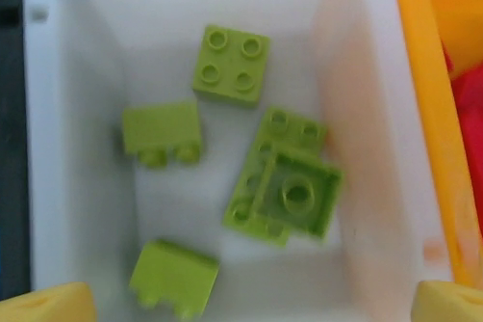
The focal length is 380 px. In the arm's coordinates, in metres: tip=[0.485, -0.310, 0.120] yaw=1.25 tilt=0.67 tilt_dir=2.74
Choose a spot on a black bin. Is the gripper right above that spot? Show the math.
Black bin: at (11, 168)
Going straight down, the gripper lands at: (239, 272)
Offset right in the picture: about -0.070 m
Offset up in the picture: about 0.037 m
Picture right, in the arm's axes = (cos(yaw), sin(yaw)) = (cos(1.25), sin(1.25)) = (0.315, 0.949)
Picture up, in the arm's axes = (-sin(yaw), cos(yaw)) = (-0.949, 0.315)
Move = offset right * picture right + offset up * picture up = -0.070 * (0.315, 0.949) + 0.037 * (-0.949, 0.315) = (-0.057, -0.055) m
New position = tip + move = (0.485, -0.310) + (-0.057, -0.055) = (0.428, -0.365) m
Distance to move = sqrt((-0.057)^2 + (-0.055)^2) = 0.079 m
Lined up (within 0.02 m)? 0.079 >= 0.02, so no
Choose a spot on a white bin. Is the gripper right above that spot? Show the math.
White bin: at (363, 168)
Going straight down, the gripper lands at: (239, 272)
Offset right in the picture: about 0.046 m
Offset up in the picture: about 0.042 m
Picture right, in the arm's axes = (cos(yaw), sin(yaw)) = (cos(1.25), sin(1.25)) = (0.315, 0.949)
Picture up, in the arm's axes = (-sin(yaw), cos(yaw)) = (-0.949, 0.315)
Move = offset right * picture right + offset up * picture up = 0.046 * (0.315, 0.949) + 0.042 * (-0.949, 0.315) = (-0.025, 0.057) m
New position = tip + move = (0.485, -0.310) + (-0.025, 0.057) = (0.460, -0.253) m
Distance to move = sqrt((-0.025)^2 + 0.057^2) = 0.062 m
Lined up (within 0.02 m)? 0.062 >= 0.02, so no
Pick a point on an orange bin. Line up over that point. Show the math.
Orange bin: at (418, 71)
Going straight down, the gripper lands at: (239, 272)
Offset right in the picture: about 0.054 m
Offset up in the picture: about 0.066 m
Picture right, in the arm's axes = (cos(yaw), sin(yaw)) = (cos(1.25), sin(1.25)) = (0.315, 0.949)
Picture up, in the arm's axes = (-sin(yaw), cos(yaw)) = (-0.949, 0.315)
Move = offset right * picture right + offset up * picture up = 0.054 * (0.315, 0.949) + 0.066 * (-0.949, 0.315) = (-0.046, 0.072) m
New position = tip + move = (0.485, -0.310) + (-0.046, 0.072) = (0.439, -0.238) m
Distance to move = sqrt((-0.046)^2 + 0.072^2) = 0.085 m
Lined up before the move (within 0.02 m)? 0.085 >= 0.02, so no
